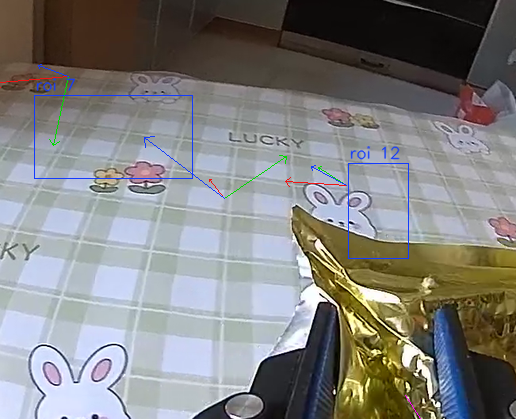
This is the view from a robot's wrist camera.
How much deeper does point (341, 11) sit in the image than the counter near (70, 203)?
That's about 1.612 m.
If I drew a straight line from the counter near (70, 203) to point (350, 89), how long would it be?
~1.704 m
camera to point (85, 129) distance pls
0.551 m, roughly.
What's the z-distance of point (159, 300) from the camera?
Point (159, 300) sits about 0.378 m away.
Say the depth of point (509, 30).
Close to 1.860 m.
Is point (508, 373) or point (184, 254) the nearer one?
Point (508, 373) is closer.
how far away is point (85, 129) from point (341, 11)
I'd say 1.798 m.
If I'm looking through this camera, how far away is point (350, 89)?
I'd estimate 1.976 m.
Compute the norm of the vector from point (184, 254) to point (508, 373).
Around 0.352 m.
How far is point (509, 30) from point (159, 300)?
roughly 2.081 m
